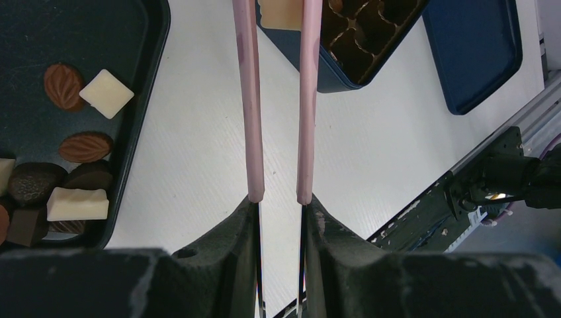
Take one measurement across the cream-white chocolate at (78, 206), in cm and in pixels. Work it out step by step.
Real span ≈ 2.2 cm
Endpoints: (78, 189), (78, 219)
Apparent span = 219 - 189 = 30 px
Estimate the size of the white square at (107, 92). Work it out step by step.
Real span ≈ 2.6 cm
Endpoints: (95, 107), (118, 80)
Apparent span = √((118 - 95)² + (107 - 80)²) = 35 px
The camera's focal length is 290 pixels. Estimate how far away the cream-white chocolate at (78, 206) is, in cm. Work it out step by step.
Depth = focal length × real span / apparent span = 290 × 2.2 / 30 = 21.3 cm
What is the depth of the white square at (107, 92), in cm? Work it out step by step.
Depth = focal length × real span / apparent span = 290 × 2.6 / 35 = 21.5 cm
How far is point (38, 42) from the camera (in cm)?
20.6
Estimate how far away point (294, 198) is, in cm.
32.2
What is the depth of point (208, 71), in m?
0.262
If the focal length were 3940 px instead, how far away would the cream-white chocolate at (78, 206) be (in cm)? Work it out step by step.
Depth = focal length × real span / apparent span = 3940 × 2.2 / 30 = 288.9 cm
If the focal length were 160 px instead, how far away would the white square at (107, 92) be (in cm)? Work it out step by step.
Depth = focal length × real span / apparent span = 160 × 2.6 / 35 = 11.9 cm
